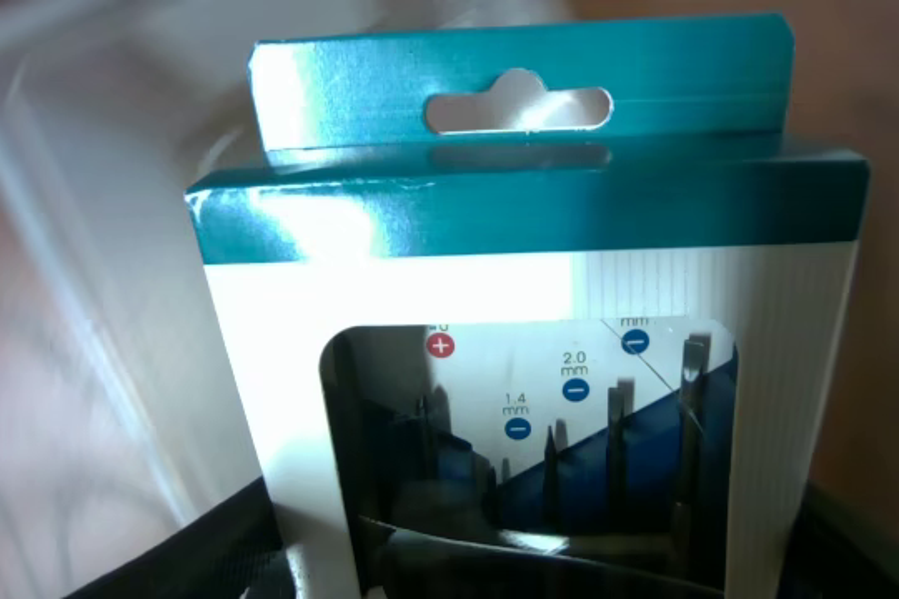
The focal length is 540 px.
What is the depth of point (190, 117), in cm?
26.2
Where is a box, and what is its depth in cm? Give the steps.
Location: (501, 283)
Edge pixels: (215, 306), (843, 306)
Apparent span = 843 - 215 = 628 px
Physical span ≈ 7.8 cm
Depth = focal length · physical span / apparent span = 540 · 7.8 / 628 = 6.7 cm
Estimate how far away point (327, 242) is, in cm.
6.5
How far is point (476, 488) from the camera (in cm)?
8.8
